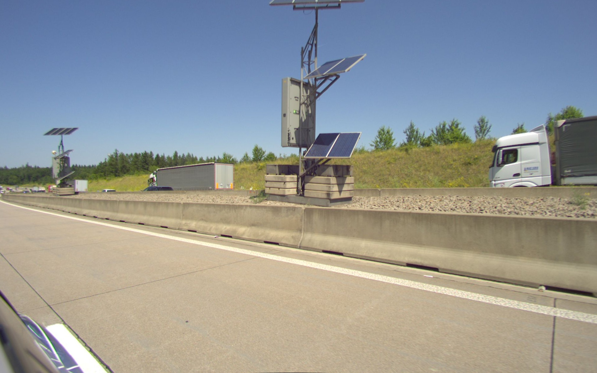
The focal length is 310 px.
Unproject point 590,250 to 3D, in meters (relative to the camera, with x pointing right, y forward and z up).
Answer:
(4.10, 4.30, -0.88)

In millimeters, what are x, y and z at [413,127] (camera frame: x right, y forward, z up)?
(14439, 37450, 6809)

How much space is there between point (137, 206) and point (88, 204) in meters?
7.07

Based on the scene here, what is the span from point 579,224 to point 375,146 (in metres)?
37.0

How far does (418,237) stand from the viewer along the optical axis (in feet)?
19.2

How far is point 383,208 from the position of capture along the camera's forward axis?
7.85m

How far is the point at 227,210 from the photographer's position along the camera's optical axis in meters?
9.85

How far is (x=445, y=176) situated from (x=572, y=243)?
26939 millimetres

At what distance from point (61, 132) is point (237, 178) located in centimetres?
1731

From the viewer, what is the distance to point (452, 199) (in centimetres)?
784

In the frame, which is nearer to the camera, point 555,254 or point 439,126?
point 555,254

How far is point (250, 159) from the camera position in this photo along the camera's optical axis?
58.4 metres

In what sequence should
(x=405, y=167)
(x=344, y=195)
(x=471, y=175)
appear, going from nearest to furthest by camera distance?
(x=344, y=195) → (x=471, y=175) → (x=405, y=167)

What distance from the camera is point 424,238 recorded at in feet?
18.9

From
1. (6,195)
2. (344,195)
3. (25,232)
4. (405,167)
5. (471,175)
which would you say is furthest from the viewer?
(6,195)

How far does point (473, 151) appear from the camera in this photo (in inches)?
1202

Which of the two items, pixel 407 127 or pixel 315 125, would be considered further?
pixel 407 127

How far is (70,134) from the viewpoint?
29.4 metres

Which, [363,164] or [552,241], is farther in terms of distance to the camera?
[363,164]

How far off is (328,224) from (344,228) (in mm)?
464

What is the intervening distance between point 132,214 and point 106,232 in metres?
3.28

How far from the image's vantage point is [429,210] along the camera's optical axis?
6944 mm

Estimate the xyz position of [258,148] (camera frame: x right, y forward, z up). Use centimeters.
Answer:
(-641, 5677, 661)
